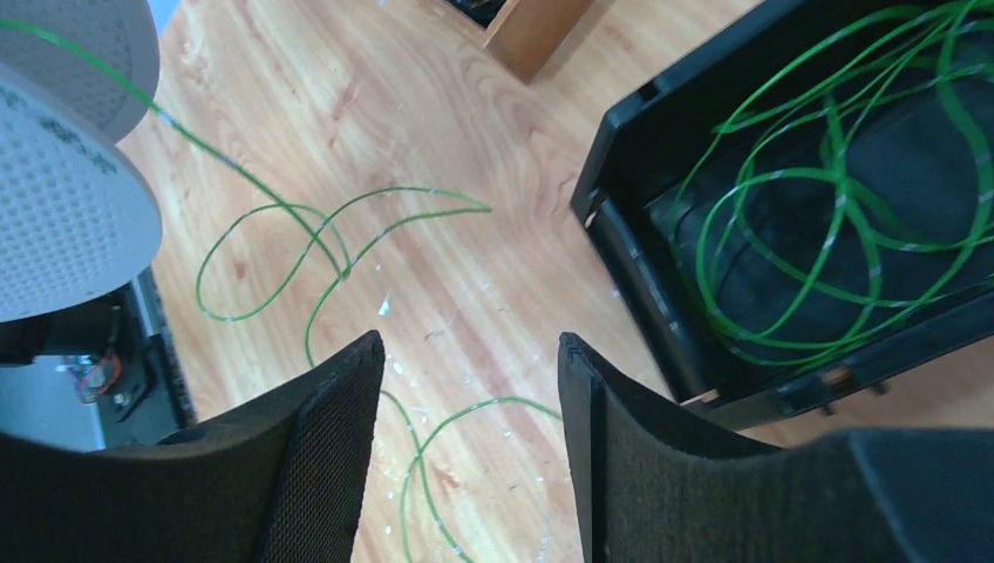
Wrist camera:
(1) Viewed in portrait after an anticlockwise quarter-turn, does the perforated flange at (81, 222) lie toward the bottom or top?
Solution: bottom
(2) Rotating the image by a half turn, which half holds the black bin at (657, 126), left or right?
Solution: left
(3) A person stands in front of the camera, facing it. Which of their hands, left or right, is nearer to the black bin at (657, 126)?
Solution: left
